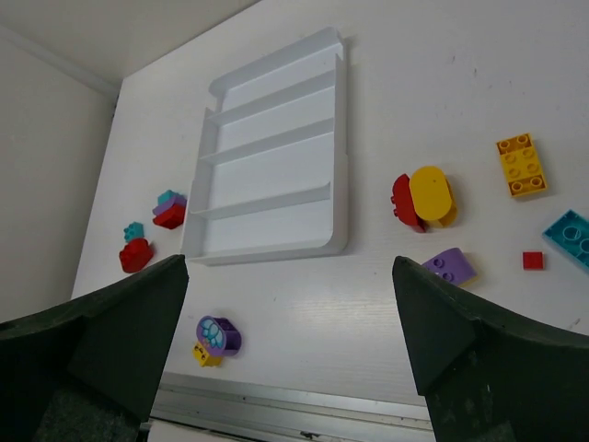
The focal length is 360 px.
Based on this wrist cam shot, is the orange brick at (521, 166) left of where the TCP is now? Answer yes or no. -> no
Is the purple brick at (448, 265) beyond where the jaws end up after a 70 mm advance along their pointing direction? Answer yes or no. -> yes
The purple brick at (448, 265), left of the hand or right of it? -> right
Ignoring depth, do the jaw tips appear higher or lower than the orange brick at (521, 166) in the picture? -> lower
